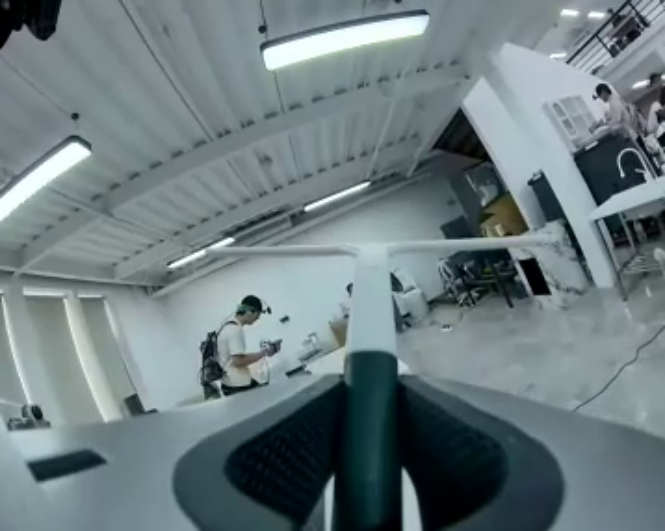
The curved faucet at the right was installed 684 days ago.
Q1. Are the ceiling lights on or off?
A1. They are on.

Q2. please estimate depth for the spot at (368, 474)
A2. 8 centimetres

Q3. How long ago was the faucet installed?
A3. The faucet was installed 684 days ago.

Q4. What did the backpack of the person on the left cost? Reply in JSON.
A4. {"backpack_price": null, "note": "can't tell from the photo"}

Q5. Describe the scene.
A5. A tilted wide-angle view shows a large white room with a ribbed, sloping ceiling and a pale, shiny floor. A person in a cap and light shirt stands on the left wearing a backpack, and other people are near a white table at the right. A pale T-shaped bar and dark green and black parts fill the lower middle of the view.

